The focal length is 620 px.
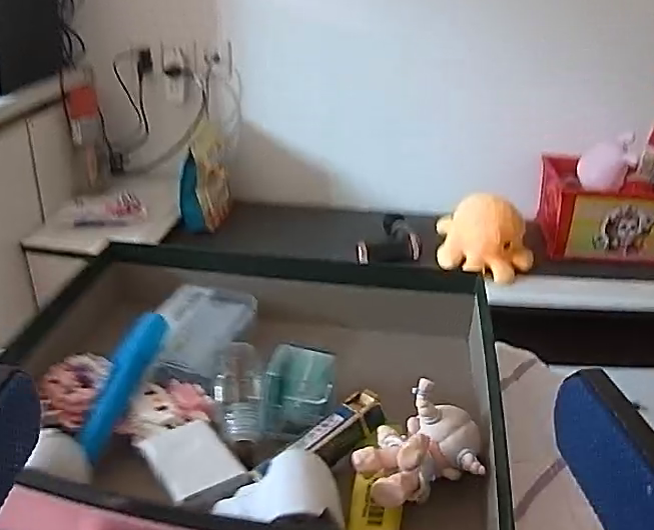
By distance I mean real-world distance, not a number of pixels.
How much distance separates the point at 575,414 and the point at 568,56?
4.380 feet

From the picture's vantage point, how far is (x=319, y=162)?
4.700 feet

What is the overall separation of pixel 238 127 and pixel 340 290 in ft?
3.467

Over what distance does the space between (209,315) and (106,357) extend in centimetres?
7.8

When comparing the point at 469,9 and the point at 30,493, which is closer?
the point at 30,493

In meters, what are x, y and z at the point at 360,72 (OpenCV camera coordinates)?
(0.076, -0.427, 1.329)

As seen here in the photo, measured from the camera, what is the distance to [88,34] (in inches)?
53.67

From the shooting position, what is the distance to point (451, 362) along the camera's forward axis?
418 millimetres

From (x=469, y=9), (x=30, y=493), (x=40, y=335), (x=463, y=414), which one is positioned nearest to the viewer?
(x=30, y=493)

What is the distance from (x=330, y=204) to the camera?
1475 mm

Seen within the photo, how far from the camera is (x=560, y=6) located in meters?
1.202

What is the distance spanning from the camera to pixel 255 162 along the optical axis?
1455 millimetres

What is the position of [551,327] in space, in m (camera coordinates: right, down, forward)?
(0.432, 0.127, 1.137)

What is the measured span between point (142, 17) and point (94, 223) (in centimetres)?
50.8

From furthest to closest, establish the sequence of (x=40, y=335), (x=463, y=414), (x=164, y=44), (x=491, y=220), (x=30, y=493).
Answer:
(x=164, y=44) → (x=491, y=220) → (x=40, y=335) → (x=463, y=414) → (x=30, y=493)

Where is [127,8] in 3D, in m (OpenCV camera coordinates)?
(-0.474, -0.606, 1.324)

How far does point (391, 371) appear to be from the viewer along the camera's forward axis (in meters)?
0.409

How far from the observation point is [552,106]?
1302 mm

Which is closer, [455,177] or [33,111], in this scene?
[33,111]

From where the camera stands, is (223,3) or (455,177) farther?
(455,177)

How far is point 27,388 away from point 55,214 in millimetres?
1323

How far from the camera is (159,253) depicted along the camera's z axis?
0.452m

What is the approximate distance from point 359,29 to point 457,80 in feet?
0.806
